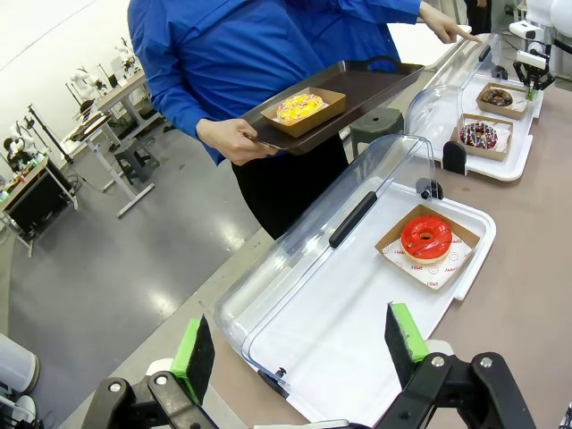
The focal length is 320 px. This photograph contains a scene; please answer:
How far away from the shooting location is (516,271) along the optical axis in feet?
1.454

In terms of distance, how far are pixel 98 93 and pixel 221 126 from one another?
452.9 cm

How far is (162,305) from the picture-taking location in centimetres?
193.6

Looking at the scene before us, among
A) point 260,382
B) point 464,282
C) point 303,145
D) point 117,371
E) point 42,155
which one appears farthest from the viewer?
point 42,155

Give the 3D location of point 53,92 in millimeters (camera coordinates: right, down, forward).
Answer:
(-3706, -2006, 3937)

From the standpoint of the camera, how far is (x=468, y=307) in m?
0.443

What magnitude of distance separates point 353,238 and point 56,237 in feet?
12.959

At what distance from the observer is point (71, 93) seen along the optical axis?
4136mm

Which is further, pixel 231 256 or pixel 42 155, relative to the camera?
pixel 42 155

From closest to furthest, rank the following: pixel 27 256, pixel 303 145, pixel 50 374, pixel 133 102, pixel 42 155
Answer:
pixel 303 145 < pixel 50 374 < pixel 27 256 < pixel 42 155 < pixel 133 102

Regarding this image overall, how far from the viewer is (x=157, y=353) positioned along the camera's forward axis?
1.652 meters

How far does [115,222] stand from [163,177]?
670mm

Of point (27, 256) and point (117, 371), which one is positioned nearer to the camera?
point (117, 371)

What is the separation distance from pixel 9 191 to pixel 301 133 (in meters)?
4.712

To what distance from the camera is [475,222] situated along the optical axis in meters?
0.517

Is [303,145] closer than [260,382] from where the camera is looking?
No

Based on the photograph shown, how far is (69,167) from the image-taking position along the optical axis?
15.346 ft

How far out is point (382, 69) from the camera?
27.76 inches

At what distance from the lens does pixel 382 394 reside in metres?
0.397

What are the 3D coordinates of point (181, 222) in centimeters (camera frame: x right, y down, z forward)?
(-81.7, 3.9, 247.2)

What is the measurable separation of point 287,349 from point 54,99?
5517 mm

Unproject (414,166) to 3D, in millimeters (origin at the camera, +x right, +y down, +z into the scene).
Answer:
(225, -90, 529)

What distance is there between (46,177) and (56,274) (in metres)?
1.609
